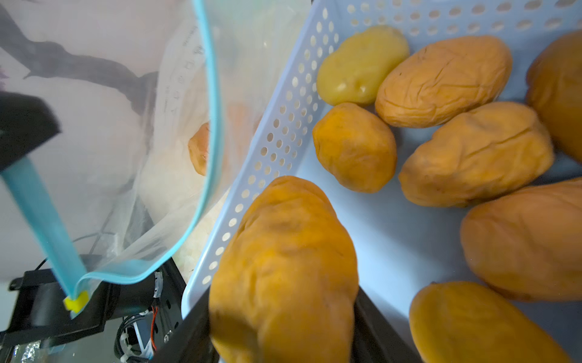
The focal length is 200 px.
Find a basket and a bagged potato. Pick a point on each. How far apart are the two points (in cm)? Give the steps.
Basket: pixel (405, 236), depth ≈ 18.0 cm
Bagged potato: pixel (283, 288), depth ≈ 6.5 cm
Difference across the image ≈ 10.9 cm
Depth difference = 18.0 − 6.5 = 11.5 cm
Distance = √(difference across the image² + depth difference²) = √(10.9² + 11.5²) = 15.8 cm
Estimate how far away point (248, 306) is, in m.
0.066
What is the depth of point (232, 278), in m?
0.072
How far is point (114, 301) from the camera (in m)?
0.261
